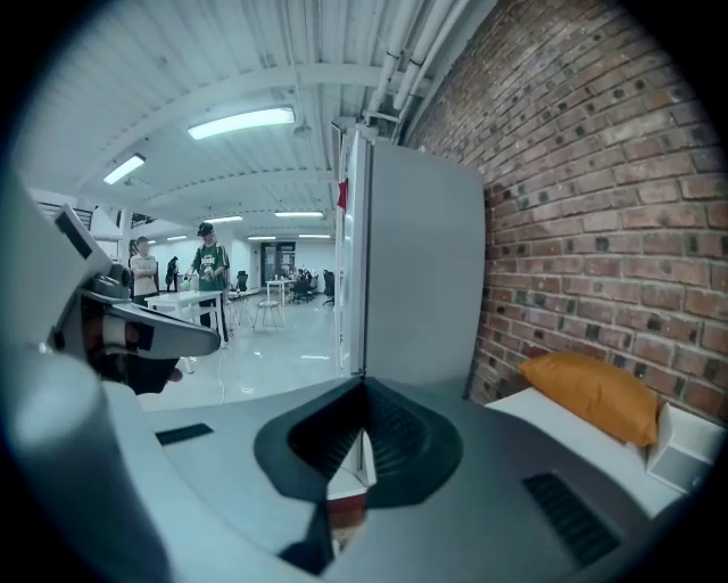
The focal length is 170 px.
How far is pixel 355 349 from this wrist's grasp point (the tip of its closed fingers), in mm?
459

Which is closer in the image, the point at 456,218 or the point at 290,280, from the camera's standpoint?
the point at 456,218

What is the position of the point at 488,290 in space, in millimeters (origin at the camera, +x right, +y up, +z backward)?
(546, 6, -670)

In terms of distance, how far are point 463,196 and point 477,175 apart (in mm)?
151

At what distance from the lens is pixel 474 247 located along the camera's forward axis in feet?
1.97

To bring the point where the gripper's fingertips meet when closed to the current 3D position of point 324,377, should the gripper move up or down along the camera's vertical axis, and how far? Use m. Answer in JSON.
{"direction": "down", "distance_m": 0.795}

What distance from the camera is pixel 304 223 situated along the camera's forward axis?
3.86 m

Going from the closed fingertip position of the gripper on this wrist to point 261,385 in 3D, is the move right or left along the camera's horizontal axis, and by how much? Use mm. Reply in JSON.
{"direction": "left", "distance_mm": 979}

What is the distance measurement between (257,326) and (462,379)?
3.31 metres

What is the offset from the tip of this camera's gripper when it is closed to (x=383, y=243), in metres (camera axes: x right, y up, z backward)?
(0.063, 0.208, -0.421)

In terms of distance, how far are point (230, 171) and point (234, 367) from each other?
330.1cm

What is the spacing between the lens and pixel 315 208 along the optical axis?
3.87 meters

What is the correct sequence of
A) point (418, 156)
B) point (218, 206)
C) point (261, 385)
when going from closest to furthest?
1. point (418, 156)
2. point (261, 385)
3. point (218, 206)

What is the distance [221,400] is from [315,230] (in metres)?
3.75

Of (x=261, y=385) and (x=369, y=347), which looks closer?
(x=369, y=347)

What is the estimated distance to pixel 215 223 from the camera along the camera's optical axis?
352.1 cm

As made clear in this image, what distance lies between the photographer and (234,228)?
3.62 meters

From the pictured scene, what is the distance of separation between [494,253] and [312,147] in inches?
109.38

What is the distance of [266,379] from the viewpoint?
143.9 cm

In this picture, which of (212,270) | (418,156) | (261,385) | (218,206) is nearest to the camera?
(418,156)

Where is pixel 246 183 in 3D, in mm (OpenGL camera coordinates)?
(-2265, 2049, -2527)

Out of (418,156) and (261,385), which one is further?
(261,385)

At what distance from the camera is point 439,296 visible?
0.59 m

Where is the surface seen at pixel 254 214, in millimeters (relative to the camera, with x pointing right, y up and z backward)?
(-2799, 1943, -3626)

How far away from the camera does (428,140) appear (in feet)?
3.58

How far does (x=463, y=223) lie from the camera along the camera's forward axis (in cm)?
57.8

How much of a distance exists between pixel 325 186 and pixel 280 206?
1.42 m
